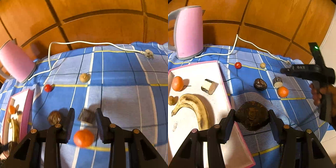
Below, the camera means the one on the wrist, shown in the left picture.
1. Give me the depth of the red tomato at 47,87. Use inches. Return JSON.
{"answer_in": 9.4}
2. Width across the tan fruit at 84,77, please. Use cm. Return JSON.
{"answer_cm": 3.2}
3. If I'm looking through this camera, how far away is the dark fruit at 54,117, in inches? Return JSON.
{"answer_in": 6.8}
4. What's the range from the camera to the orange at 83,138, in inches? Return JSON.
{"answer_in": 4.8}
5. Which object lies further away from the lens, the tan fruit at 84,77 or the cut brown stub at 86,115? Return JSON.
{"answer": "tan fruit"}
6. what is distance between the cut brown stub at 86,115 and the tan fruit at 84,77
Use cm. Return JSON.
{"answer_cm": 11.2}
